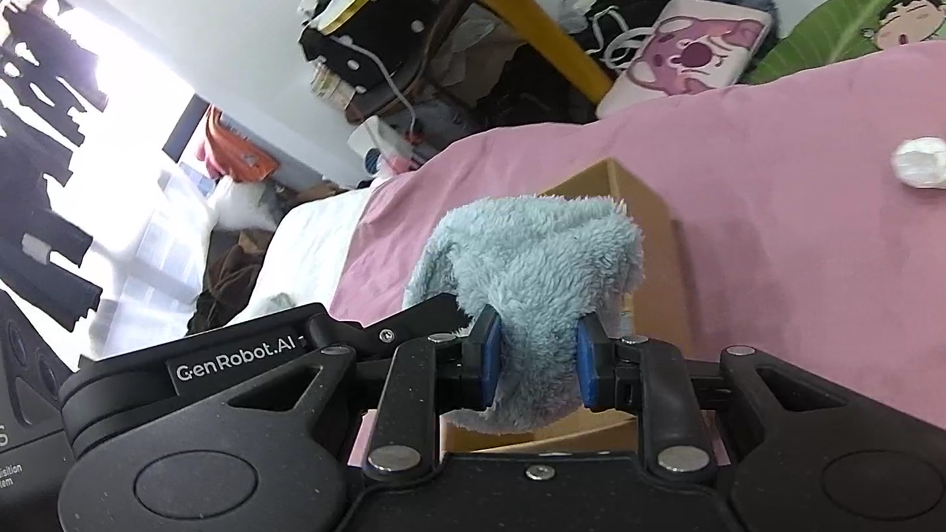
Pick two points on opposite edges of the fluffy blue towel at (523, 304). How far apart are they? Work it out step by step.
Physical size ~ 7.2 cm
Opposite edges: (523, 196), (523, 430)
Size in the image = 430 - 196 = 234 px
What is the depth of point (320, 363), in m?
0.08
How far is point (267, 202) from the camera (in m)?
2.19
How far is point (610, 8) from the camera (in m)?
1.19
